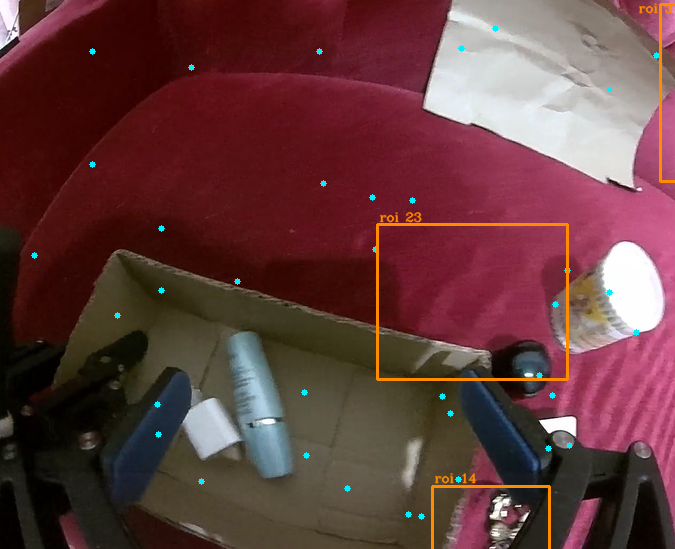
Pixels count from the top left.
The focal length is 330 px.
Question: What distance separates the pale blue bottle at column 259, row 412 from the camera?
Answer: roughly 162 millimeters

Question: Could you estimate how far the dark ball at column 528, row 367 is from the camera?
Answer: roughly 166 millimeters

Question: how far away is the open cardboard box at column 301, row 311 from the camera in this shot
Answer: roughly 148 millimeters

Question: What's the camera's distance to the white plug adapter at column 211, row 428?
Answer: roughly 154 millimeters

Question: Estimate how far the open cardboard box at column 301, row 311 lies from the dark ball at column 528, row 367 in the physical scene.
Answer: roughly 137 millimeters

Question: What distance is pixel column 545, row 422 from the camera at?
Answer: roughly 166 millimeters

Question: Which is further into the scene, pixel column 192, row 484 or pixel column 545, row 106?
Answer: pixel column 545, row 106

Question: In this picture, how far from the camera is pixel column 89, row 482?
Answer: roughly 46 millimeters

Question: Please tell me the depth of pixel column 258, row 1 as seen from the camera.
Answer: roughly 295 millimeters

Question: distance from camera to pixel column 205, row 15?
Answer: roughly 314 millimeters

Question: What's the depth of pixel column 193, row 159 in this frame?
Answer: roughly 282 millimeters

